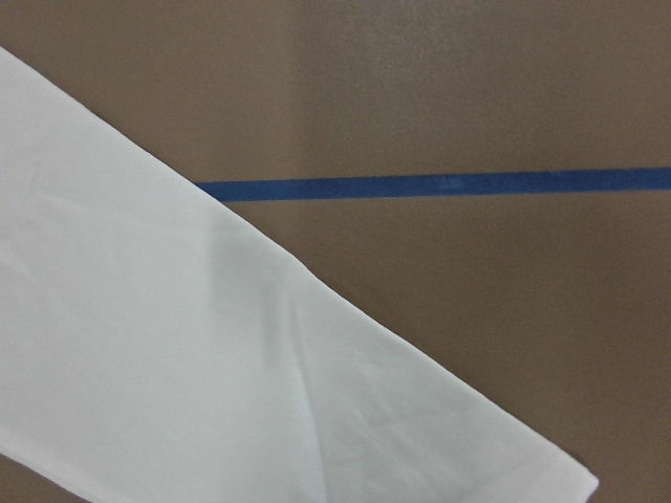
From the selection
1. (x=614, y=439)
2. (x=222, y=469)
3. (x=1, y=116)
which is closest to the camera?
(x=614, y=439)

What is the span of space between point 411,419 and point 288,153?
139mm

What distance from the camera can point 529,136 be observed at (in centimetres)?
22.3

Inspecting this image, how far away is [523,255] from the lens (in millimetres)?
223

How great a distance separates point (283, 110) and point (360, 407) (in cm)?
14.8

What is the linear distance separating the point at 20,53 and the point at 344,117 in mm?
180

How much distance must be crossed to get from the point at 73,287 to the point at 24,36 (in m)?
0.139

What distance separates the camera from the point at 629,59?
21.9 cm

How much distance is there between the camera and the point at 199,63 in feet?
0.806

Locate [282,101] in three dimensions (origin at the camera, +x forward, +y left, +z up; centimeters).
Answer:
(23.9, 2.7, 7.4)

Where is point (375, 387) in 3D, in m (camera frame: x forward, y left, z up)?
(0.226, -0.018, -0.064)

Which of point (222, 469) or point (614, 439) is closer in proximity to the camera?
point (614, 439)

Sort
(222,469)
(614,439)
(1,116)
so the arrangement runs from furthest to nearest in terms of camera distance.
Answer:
(1,116), (222,469), (614,439)

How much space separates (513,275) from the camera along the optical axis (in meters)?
0.223

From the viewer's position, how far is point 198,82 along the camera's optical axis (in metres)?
0.245

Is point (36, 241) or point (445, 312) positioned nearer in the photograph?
point (445, 312)

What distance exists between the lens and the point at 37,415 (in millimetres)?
249

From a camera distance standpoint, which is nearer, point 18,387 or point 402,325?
point 402,325

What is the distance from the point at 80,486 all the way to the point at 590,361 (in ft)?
0.839

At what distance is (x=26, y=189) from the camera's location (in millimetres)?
255

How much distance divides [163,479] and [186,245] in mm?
116

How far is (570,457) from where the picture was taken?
0.708 feet

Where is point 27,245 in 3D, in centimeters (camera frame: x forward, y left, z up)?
(25.4, 16.2, 0.2)
